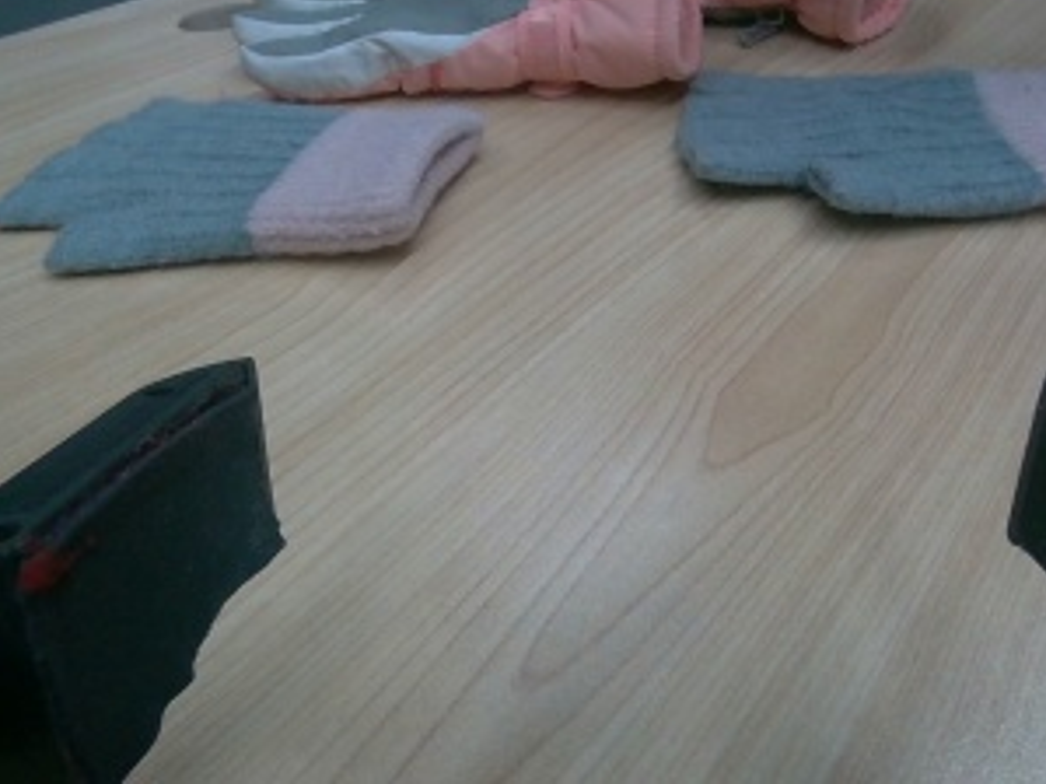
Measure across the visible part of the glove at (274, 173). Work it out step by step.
Actual size ≈ 15.9 cm
Endpoints: (10, 194), (470, 159)
Size in the image = √((470 − 10)² + (194 − 159)²) = 461 px
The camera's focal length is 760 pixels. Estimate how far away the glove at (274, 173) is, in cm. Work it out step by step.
Distance = focal length × actual size ÷ size in the image = 760 × 15.9 ÷ 461 = 26.2 cm
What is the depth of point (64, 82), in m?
0.362
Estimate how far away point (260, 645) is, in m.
0.137
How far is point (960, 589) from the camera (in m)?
0.139
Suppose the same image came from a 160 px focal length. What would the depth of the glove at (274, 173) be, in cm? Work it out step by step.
Distance = focal length × actual size ÷ size in the image = 160 × 15.9 ÷ 461 = 5.5 cm
